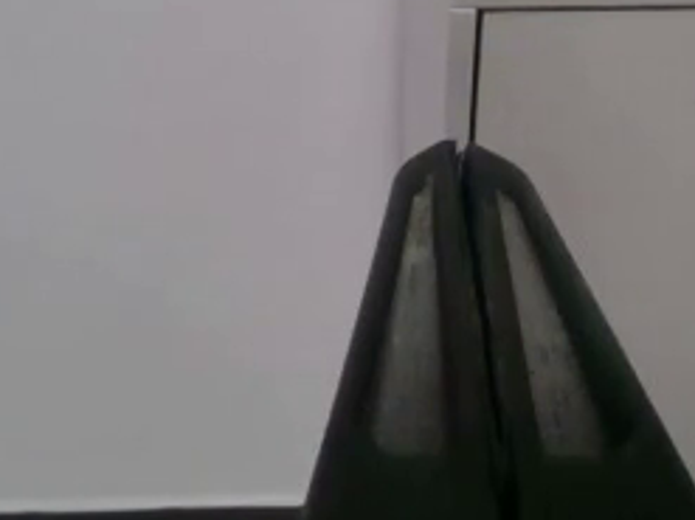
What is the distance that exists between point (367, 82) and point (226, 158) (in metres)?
0.10

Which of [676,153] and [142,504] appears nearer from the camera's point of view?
[676,153]

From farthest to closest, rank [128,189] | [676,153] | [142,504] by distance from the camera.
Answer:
[142,504] → [128,189] → [676,153]

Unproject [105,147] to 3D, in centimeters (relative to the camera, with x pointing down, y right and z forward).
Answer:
(-7.2, -15.3, 58.2)

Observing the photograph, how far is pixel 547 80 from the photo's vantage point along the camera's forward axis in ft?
0.91

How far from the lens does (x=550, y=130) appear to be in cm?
29.0

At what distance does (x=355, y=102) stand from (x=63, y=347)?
0.29m

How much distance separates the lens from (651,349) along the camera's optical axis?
36.1 cm

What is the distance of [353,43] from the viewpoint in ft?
1.77

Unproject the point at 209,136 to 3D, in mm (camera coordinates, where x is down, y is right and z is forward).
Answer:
(-79, -86, 576)

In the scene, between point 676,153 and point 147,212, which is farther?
point 147,212

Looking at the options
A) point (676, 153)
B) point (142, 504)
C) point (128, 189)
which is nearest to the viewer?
point (676, 153)

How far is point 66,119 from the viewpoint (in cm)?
57.0

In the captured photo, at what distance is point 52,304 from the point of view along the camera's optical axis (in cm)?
66.1

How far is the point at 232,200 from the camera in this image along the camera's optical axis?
605 mm

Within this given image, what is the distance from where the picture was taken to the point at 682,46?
0.27m

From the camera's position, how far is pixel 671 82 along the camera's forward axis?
28.2 centimetres

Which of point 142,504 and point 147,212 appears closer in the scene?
point 147,212

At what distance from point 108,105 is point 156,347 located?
201 millimetres

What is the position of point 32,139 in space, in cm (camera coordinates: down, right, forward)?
(-7.7, -19.7, 57.8)

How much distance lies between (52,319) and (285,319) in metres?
0.17

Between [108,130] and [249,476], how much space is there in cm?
34.4

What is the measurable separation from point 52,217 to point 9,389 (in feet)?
0.56
